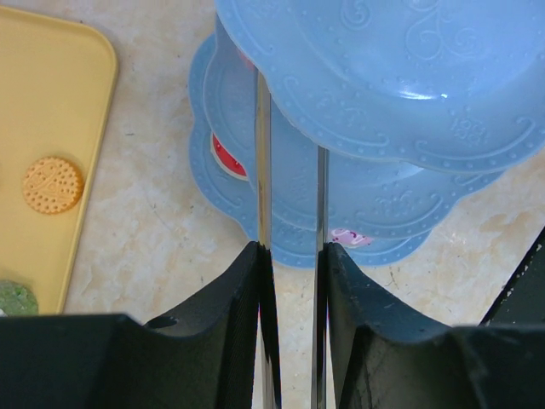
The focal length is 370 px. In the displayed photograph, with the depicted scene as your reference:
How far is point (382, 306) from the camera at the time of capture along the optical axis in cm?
8.4

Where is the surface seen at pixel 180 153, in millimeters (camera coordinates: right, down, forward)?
(-82, -45, 334)

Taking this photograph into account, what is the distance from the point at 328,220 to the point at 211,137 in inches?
5.58

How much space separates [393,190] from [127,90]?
9.90 inches

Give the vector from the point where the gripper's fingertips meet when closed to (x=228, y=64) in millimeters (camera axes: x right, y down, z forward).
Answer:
(-33, -97, 58)

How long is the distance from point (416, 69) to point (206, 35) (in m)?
0.26

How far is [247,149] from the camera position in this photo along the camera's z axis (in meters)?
0.21

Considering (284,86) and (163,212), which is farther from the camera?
(163,212)

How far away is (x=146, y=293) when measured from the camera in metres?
0.33

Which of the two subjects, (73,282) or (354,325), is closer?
(354,325)

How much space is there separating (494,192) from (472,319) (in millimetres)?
121

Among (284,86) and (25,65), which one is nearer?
(284,86)

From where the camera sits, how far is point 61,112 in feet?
1.09

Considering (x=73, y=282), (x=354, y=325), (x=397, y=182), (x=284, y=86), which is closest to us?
(x=354, y=325)

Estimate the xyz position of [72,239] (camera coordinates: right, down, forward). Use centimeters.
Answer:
(-16.9, 2.9, 32.0)

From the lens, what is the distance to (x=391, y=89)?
0.13 metres

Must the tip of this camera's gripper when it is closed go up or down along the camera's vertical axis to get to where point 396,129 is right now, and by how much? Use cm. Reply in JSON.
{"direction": "up", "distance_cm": 4.5}

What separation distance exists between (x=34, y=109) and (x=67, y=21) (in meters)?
0.08

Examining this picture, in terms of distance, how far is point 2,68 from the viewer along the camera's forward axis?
332 millimetres

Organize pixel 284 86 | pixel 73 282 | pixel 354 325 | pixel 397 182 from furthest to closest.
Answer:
pixel 73 282
pixel 397 182
pixel 284 86
pixel 354 325

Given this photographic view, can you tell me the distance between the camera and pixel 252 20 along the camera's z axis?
12.3cm

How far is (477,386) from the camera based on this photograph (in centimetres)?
3.4

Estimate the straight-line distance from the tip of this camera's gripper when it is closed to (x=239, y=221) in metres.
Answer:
0.17

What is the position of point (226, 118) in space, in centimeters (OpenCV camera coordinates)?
(-2.6, -4.9, 21.2)

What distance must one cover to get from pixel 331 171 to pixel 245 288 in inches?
5.43

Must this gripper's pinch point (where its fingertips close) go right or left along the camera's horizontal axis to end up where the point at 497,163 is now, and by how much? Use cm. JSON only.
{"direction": "right", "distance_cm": 6.8}

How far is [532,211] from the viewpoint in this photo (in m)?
0.34
